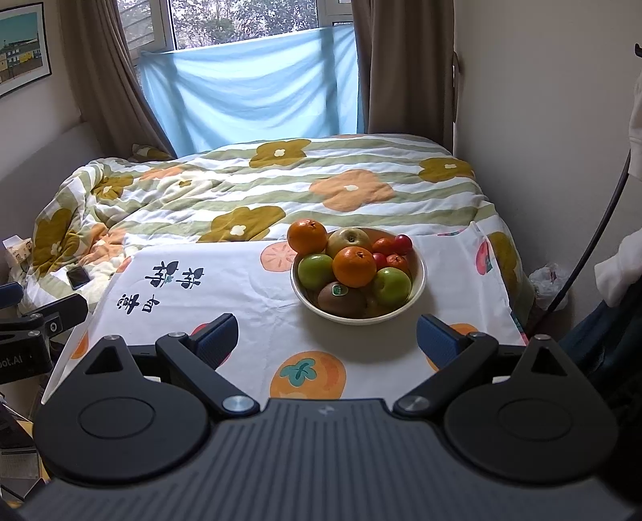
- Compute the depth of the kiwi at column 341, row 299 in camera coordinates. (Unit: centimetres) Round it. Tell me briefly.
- 39 cm or so.
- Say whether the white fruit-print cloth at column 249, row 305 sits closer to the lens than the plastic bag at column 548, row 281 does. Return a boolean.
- True
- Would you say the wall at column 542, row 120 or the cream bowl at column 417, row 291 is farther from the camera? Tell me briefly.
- The wall, I'd say.
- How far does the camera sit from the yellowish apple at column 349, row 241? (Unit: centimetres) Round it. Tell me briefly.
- About 44 cm.
